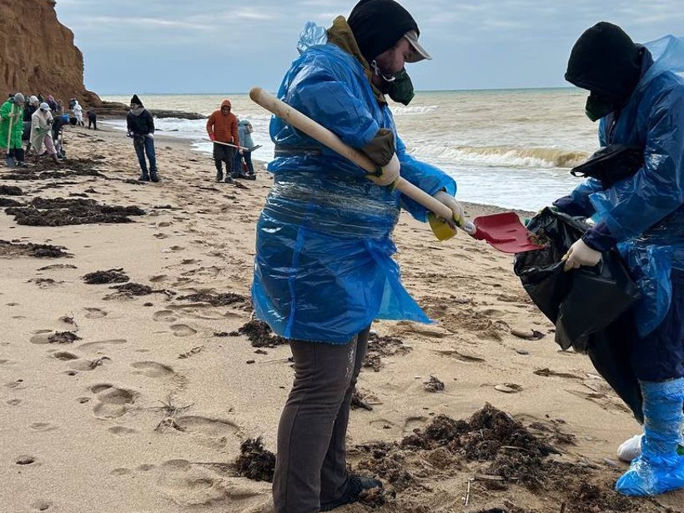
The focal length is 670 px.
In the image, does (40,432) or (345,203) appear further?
(40,432)

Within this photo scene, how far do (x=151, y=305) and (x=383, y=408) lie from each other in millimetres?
2188

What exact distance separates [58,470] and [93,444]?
232 millimetres

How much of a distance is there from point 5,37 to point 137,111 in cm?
3030

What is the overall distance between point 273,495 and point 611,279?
1.39 metres

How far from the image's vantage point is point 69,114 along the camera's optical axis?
36024 millimetres

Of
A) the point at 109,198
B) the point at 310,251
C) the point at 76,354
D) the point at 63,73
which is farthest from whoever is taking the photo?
the point at 63,73

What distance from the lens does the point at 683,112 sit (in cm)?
221

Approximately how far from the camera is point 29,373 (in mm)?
3585

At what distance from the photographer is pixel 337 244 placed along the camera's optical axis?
6.83 ft

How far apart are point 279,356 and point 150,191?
8.02 meters

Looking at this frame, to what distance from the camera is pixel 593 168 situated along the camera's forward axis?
8.20 ft

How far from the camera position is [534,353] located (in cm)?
424

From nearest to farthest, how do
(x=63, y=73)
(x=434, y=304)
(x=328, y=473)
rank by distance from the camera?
(x=328, y=473), (x=434, y=304), (x=63, y=73)

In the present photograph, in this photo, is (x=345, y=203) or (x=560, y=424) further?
(x=560, y=424)

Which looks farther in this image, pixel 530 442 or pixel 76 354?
pixel 76 354

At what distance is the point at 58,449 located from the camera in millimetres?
2835

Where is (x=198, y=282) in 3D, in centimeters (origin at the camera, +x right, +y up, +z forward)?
(-114, -21, 552)

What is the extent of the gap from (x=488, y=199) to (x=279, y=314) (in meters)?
11.0

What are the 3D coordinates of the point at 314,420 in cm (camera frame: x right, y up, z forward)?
(-8, -51, 210)

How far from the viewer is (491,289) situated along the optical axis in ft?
19.3

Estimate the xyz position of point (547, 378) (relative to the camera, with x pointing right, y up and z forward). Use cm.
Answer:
(121, -72, 382)

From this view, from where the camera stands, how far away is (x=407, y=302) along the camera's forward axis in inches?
92.2
